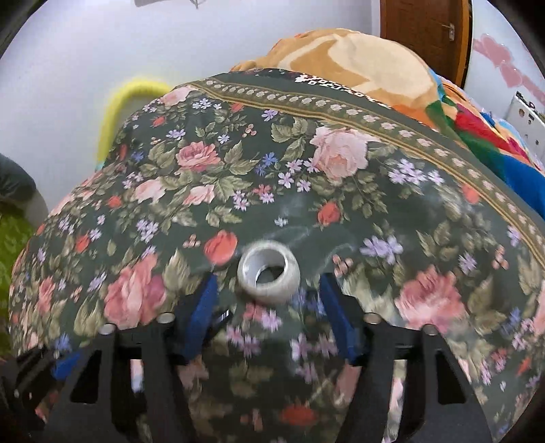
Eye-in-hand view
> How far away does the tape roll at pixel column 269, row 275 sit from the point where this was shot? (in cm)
13.9 centimetres from the camera.
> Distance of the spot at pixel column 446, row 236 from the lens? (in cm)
Around 10.6 centimetres.
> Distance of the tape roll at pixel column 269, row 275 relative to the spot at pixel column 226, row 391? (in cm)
Close to 8.6 centimetres.
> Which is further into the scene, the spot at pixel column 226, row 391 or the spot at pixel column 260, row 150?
It's the spot at pixel column 260, row 150.
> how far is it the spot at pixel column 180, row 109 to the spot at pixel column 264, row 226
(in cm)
Around 22.8 centimetres, point to point.
